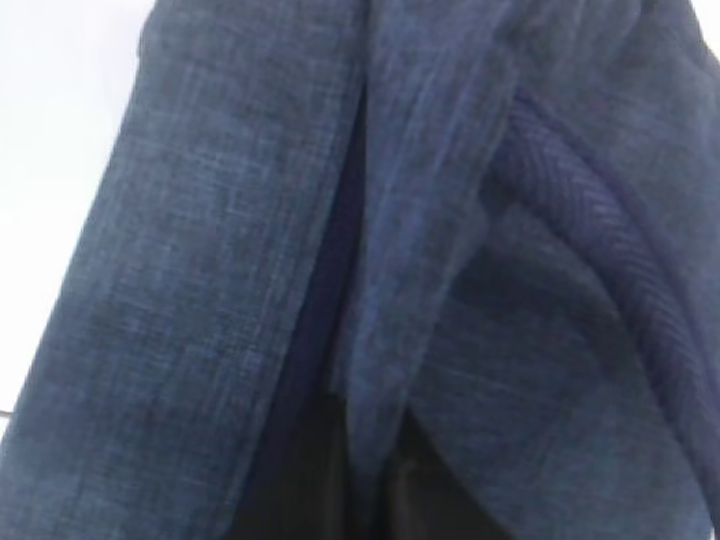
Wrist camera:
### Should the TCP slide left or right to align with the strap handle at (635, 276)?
Right, that's it.

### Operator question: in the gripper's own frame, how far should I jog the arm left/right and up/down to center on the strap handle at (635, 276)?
The sideways and vertical offset from the gripper's axis to the strap handle at (635, 276) is 49 mm to the right and 31 mm up.

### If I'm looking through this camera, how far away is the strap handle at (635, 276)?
The camera is 122 mm from the strap handle at (635, 276).

